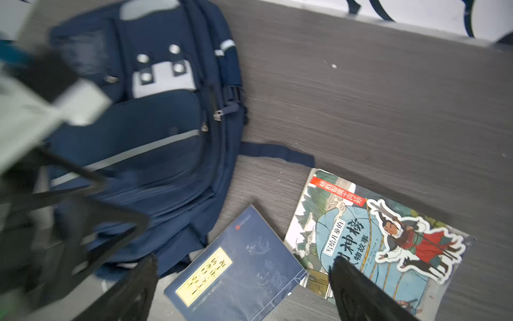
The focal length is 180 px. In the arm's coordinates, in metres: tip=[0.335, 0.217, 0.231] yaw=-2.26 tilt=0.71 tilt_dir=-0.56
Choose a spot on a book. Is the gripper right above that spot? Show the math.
Book: at (246, 271)
Spot straight below the gripper: (259, 225)
Error right in the picture ≈ -0.021 m
Error up in the picture ≈ -0.067 m
Picture right, in the arm's axes = (cos(yaw), sin(yaw)) = (cos(-2.26), sin(-2.26)) = (-0.636, -0.772)
Picture up, in the arm's axes = (-sin(yaw), cos(yaw)) = (0.772, -0.636)
Move = error right × picture right + error up × picture up = -0.021 × (-0.636, -0.772) + (-0.067) × (0.772, -0.636) = (-0.038, 0.059) m
New position = tip + move = (0.335, 0.217) + (-0.038, 0.059) = (0.297, 0.276) m
Length of the move = √((-0.038)² + 0.059²) = 0.070 m
Lined up (within 0.02 m)? 0.070 ≥ 0.02, so no
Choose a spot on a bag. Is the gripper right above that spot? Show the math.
Bag: at (155, 50)
Spot straight below the gripper: (259, 225)
Error right in the picture ≈ -0.174 m
Error up in the picture ≈ 0.283 m
Picture right, in the arm's axes = (cos(yaw), sin(yaw)) = (cos(-2.26), sin(-2.26)) = (-0.636, -0.772)
Picture up, in the arm's axes = (-sin(yaw), cos(yaw)) = (0.772, -0.636)
Move = error right × picture right + error up × picture up = -0.174 × (-0.636, -0.772) + 0.283 × (0.772, -0.636) = (0.329, -0.046) m
New position = tip + move = (0.335, 0.217) + (0.329, -0.046) = (0.664, 0.171) m
Length of the move = √(0.329² + (-0.046)²) = 0.332 m
Lined up (within 0.02 m)? 0.332 ≥ 0.02, so no
